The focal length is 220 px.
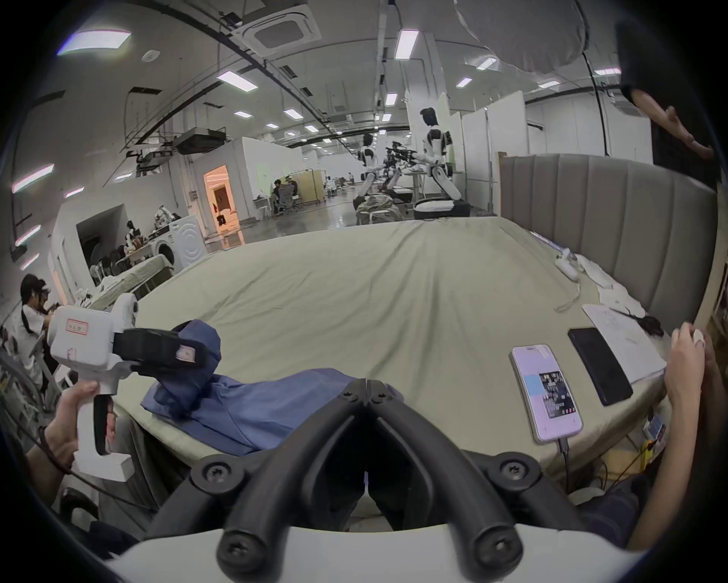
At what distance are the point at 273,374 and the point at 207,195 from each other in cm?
856.6

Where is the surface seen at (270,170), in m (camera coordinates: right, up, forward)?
(-3.551, 4.600, 6.888)

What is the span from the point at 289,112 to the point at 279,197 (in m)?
3.085

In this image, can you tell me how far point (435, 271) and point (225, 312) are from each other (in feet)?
1.832

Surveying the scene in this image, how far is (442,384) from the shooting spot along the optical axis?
9.91 inches

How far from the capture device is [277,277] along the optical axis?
640mm

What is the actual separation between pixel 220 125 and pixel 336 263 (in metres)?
8.744

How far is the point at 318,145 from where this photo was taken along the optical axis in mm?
6644

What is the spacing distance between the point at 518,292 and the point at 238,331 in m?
0.611

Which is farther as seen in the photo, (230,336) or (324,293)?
(324,293)

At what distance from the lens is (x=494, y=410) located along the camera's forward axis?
0.658 feet

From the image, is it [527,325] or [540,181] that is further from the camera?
[540,181]

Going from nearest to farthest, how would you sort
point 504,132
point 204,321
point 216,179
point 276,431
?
point 276,431 < point 204,321 < point 504,132 < point 216,179

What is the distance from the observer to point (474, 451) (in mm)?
167

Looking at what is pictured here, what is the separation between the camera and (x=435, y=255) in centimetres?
62.5

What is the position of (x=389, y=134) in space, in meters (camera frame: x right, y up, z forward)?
(0.968, 5.922, 6.719)

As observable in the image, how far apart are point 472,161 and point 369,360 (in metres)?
4.212

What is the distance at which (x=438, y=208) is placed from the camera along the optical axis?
2313mm

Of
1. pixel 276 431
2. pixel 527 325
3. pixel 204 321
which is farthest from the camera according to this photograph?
pixel 204 321

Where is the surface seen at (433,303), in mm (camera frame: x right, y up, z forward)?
(138, -24, 409)

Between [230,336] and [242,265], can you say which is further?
[242,265]

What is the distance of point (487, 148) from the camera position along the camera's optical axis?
2.496 m

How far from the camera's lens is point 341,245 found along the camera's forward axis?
2.732ft
